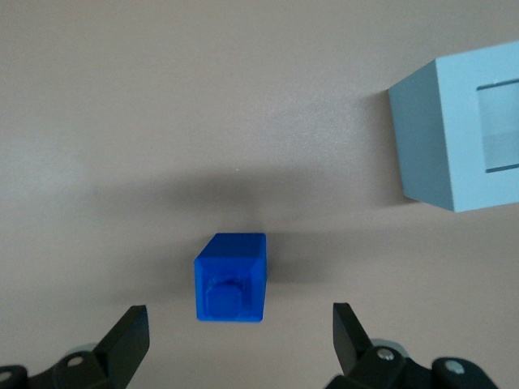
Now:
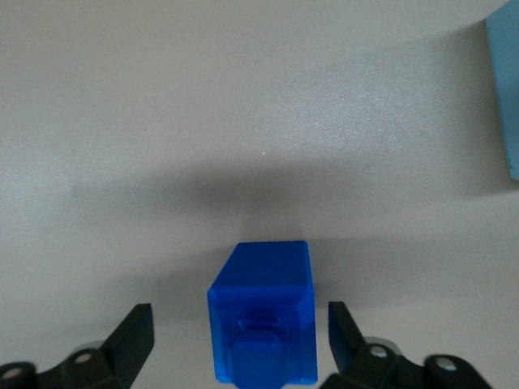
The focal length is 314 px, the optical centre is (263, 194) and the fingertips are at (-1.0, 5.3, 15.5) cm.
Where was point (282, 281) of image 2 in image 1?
[244, 255]
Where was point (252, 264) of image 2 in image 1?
[225, 246]
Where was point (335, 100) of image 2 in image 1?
[288, 135]
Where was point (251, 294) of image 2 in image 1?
[223, 262]
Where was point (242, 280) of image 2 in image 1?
[217, 254]
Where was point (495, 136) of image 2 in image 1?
[394, 167]
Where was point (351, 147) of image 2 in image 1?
[299, 167]
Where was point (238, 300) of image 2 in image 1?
[215, 265]
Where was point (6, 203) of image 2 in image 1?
[39, 196]
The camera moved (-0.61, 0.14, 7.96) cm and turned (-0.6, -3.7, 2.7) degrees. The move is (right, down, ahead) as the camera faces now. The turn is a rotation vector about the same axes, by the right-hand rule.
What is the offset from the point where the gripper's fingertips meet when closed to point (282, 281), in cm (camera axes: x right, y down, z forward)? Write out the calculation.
In image 1: (244, 255)
Lens distortion: small
Without the rotation = (244, 255) rotated by (0.6, 3.7, -2.7) degrees = (267, 252)
Parallax in y = 252 - 281 = -29 px
Pixels from centre = 252 - 194 = 58 px
Depth = (focal length × move down - pixels from centre × move ahead) / parallax = (314 × 0.14 - 58 × 7.96) / (-29) = (43.96 - 461.68) / (-29) = -417.72 / (-29) = 14.4 cm
Right of the camera = (x - centre x) × depth / focal length = (282 - 263) × 14.4 / 314 = 0.9 cm
Down from the camera = (y - centre y) × depth / focal length = (281 - 194) × 14.4 / 314 = 4.0 cm
From the fingertips = (right, down, depth) - fingertips = (0.9, 4.0, 14.4) - (-1.0, 5.3, 15.5) = (1.9, -1.3, -1.1) cm
Between the fingers? maybe
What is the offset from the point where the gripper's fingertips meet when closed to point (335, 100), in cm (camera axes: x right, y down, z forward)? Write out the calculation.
In image 1: (288, 135)
Lens distortion: small
Without the rotation = (288, 135) rotated by (0.6, 3.7, -2.7) degrees = (306, 130)
Parallax in y = 130 - 100 = 30 px
Pixels from centre = 130 - 194 = -64 px
Depth = (focal length × move down - pixels from centre × move ahead) / parallax = (314 × 0.14 - (-64) × 7.96) / 30 = (43.96 - (-509.44)) / 30 = 553.4 / 30 = 18.4 cm
Right of the camera = (x - centre x) × depth / focal length = (335 - 263) × 18.4 / 314 = 4.2 cm
Down from the camera = (y - centre y) × depth / focal length = (100 - 194) × 18.4 / 314 = -5.5 cm
From the fingertips = (right, down, depth) - fingertips = (4.2, -5.5, 18.4) - (-1.0, 5.3, 15.5) = (5.2, -10.8, 2.9) cm
Between the fingers? no
